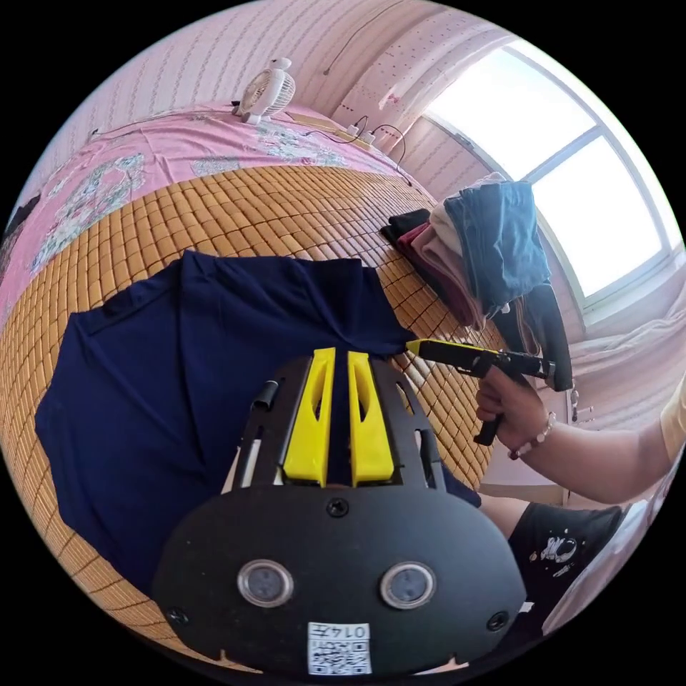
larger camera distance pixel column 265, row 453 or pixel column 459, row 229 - pixel column 459, row 229
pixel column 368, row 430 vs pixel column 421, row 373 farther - pixel column 421, row 373
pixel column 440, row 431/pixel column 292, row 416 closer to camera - pixel column 292, row 416
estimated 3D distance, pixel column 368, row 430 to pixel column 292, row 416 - 3.1 cm
